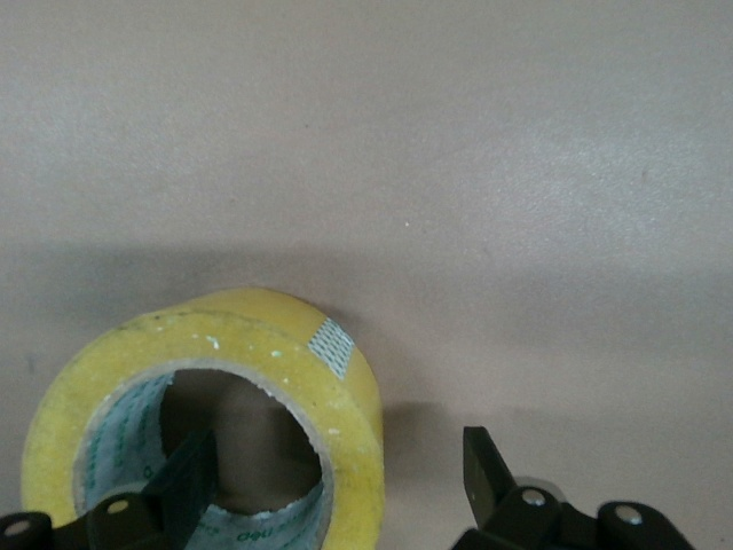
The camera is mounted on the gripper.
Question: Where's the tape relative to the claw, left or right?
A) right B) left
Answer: B

